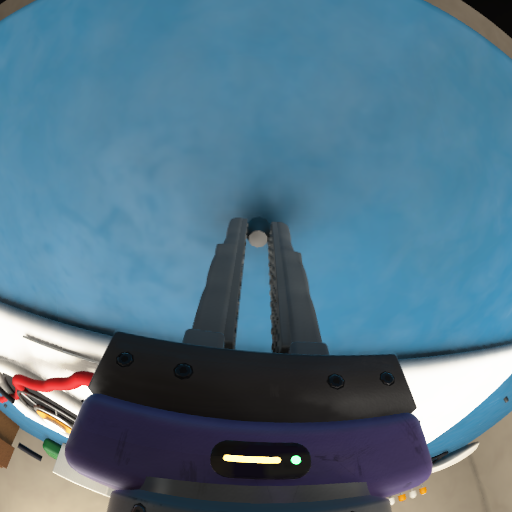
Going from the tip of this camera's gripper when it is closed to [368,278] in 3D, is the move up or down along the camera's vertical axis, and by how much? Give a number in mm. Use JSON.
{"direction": "down", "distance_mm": 35}

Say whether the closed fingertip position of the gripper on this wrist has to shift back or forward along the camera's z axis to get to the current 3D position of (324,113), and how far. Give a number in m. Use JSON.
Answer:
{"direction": "back", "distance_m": 0.028}

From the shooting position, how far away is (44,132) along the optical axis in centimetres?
13.8

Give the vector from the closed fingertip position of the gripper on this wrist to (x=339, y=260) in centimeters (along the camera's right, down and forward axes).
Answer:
(6.4, 2.0, 2.6)

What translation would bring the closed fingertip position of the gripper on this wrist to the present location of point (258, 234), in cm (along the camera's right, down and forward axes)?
(0.0, 0.3, -0.9)

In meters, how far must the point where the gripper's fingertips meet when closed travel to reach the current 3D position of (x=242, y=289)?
0.062

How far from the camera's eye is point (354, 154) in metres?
0.152

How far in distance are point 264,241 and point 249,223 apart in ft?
0.059

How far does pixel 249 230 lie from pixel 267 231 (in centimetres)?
1.1

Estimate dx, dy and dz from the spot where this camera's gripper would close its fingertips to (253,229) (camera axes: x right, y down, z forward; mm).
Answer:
(-3, 0, -8)

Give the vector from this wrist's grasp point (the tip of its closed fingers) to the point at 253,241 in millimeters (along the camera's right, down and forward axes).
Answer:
(-3, 7, -6)

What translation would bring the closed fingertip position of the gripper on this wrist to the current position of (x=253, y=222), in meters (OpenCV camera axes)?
(-0.003, -0.006, -0.002)

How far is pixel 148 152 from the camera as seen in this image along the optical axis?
15.3 centimetres

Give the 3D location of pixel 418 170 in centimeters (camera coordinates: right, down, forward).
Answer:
(11.8, -6.2, 15.3)

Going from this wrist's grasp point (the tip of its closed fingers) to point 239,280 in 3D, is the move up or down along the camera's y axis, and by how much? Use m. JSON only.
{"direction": "down", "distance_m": 0.026}

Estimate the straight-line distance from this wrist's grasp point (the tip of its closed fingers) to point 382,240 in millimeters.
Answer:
99

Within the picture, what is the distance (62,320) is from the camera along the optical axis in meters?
0.246

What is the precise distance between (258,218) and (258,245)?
19mm

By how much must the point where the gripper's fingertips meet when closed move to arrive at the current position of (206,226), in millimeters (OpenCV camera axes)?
(-37, -5, 14)

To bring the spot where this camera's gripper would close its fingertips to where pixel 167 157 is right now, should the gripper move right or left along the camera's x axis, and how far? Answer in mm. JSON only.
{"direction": "left", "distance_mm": 60}
